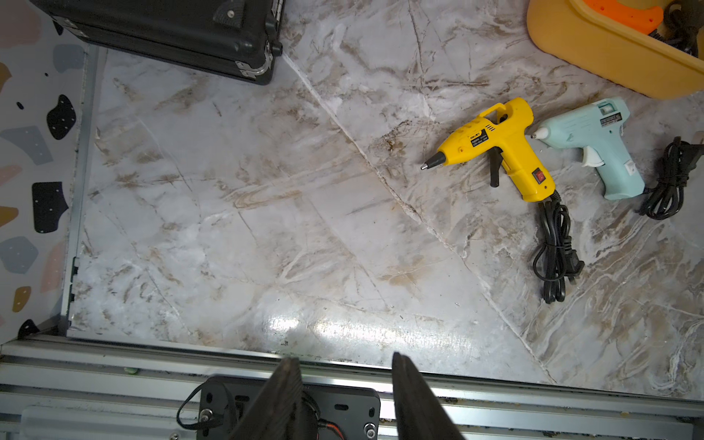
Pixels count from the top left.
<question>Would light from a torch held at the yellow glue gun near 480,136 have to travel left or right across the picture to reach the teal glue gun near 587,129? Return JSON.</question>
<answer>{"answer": "right"}</answer>
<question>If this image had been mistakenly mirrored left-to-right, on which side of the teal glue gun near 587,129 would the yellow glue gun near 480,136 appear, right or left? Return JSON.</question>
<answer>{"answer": "right"}</answer>
